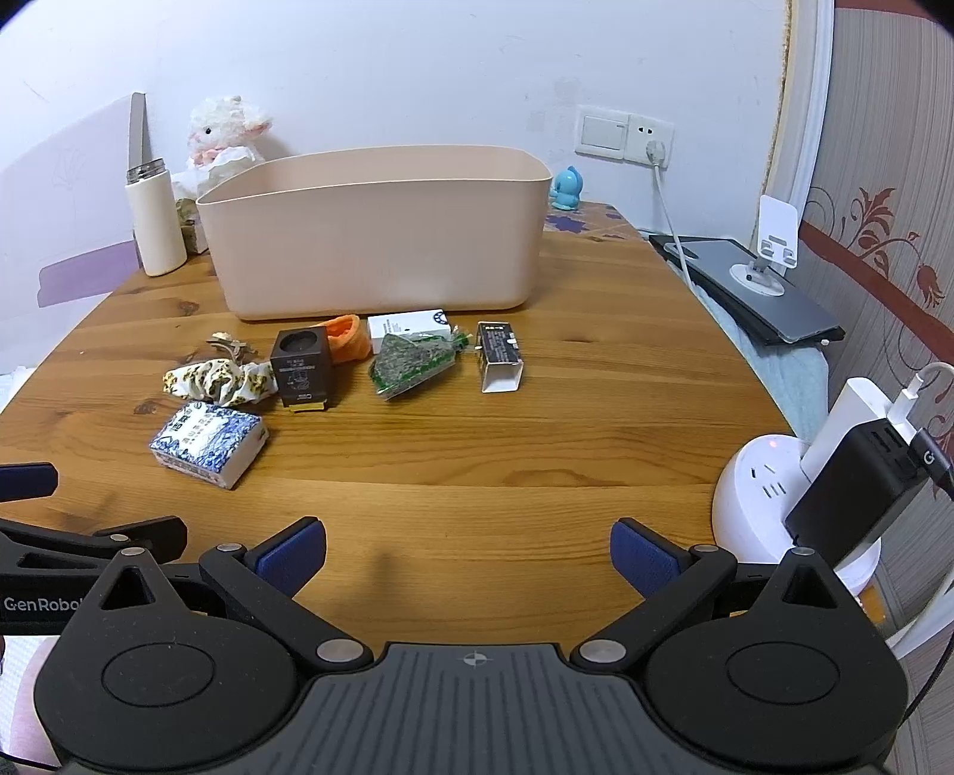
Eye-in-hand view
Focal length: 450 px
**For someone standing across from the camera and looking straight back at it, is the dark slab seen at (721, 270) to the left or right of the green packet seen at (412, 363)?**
left

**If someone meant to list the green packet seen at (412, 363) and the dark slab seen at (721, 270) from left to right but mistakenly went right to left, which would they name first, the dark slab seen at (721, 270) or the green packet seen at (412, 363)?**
the dark slab

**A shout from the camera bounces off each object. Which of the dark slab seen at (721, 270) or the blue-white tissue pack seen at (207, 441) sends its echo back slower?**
the dark slab

